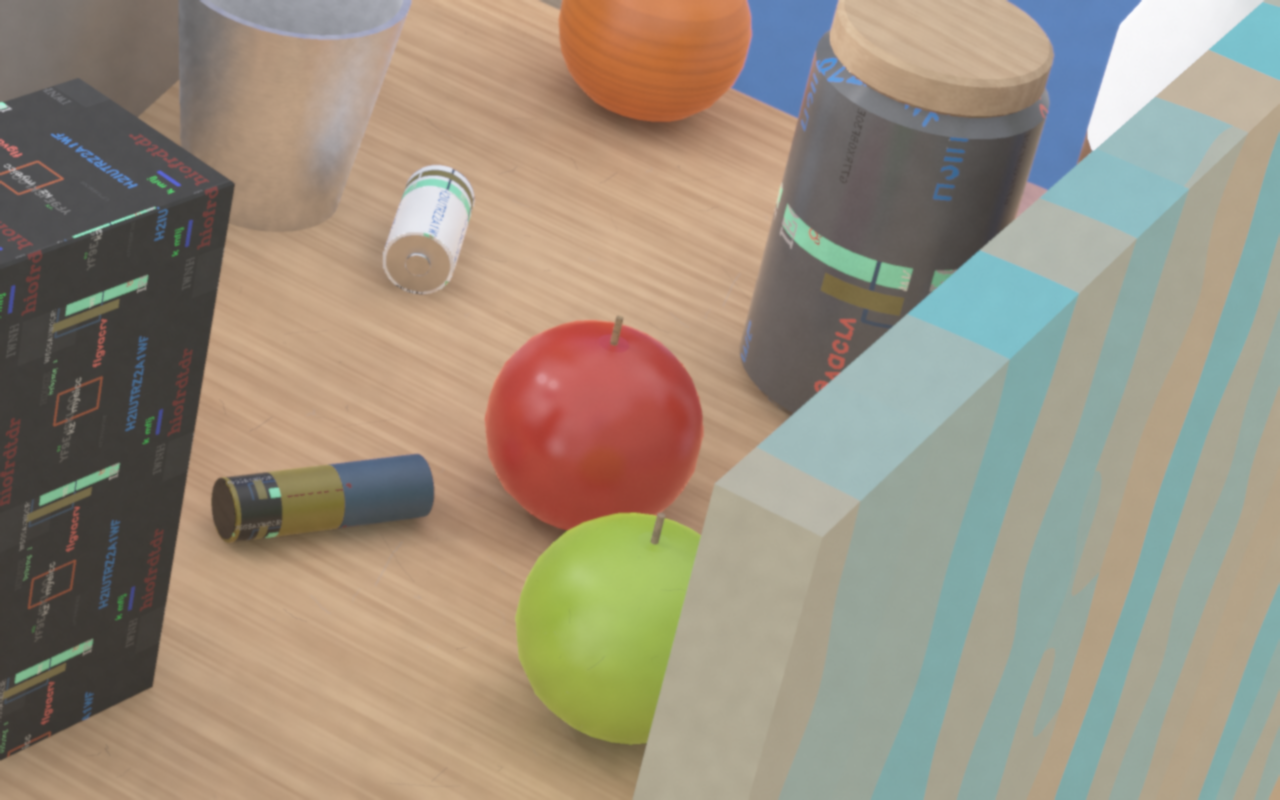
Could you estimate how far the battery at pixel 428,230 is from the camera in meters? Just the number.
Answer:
1.31
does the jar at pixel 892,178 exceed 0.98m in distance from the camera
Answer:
yes
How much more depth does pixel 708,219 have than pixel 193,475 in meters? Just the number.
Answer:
0.21
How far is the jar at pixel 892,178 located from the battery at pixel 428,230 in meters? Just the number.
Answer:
0.18
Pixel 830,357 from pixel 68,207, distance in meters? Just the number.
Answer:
0.37
